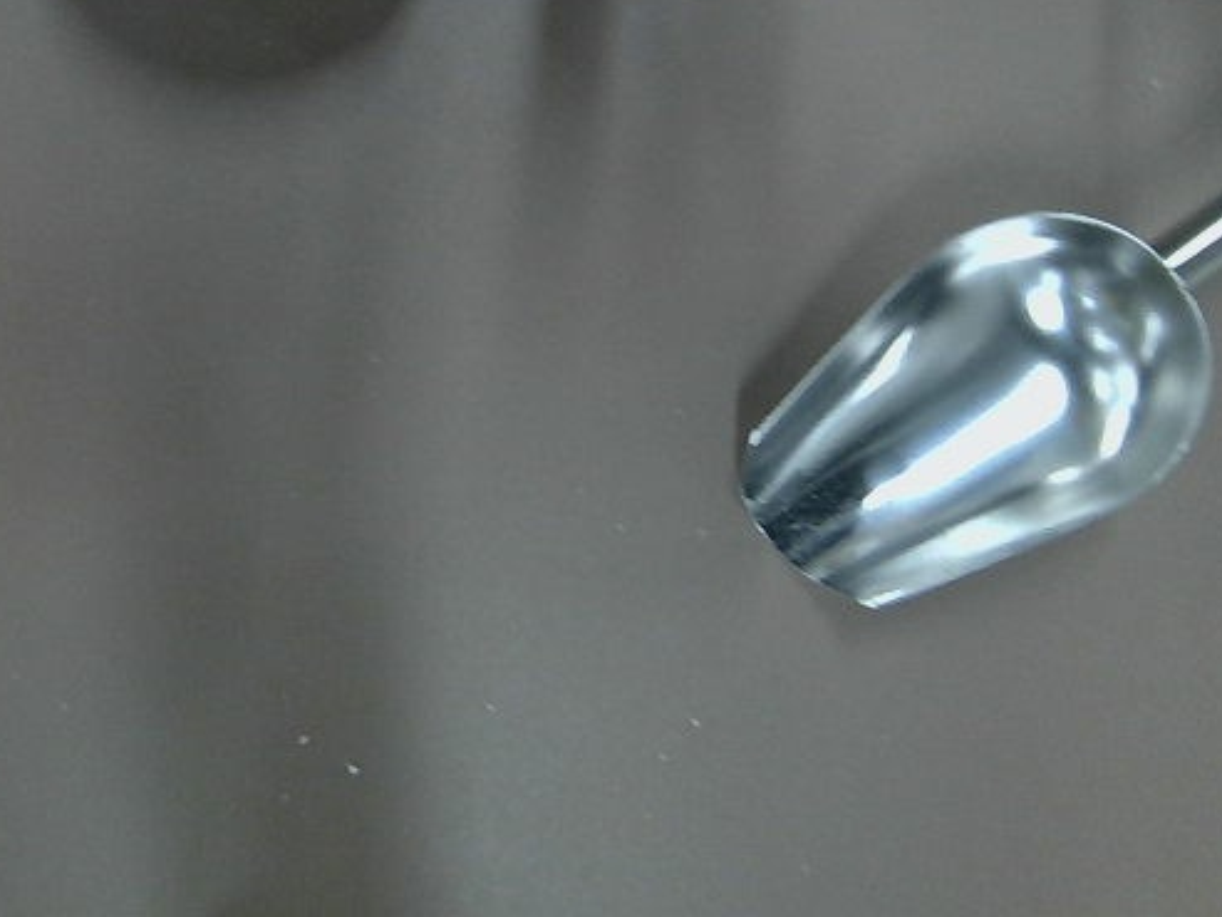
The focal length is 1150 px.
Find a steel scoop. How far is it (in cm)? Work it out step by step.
Position in the image: (982, 407)
Edges: (741, 500), (1197, 305)
Apparent size = sqrt((1197 - 741)^2 + (500 - 305)^2) = 496 px
Real size ≈ 15.0 cm
Depth = focal length * real size / apparent size = 1150 * 15.0 / 496 = 34.8 cm
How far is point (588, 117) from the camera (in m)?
0.396
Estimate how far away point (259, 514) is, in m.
0.390
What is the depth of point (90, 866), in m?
0.385
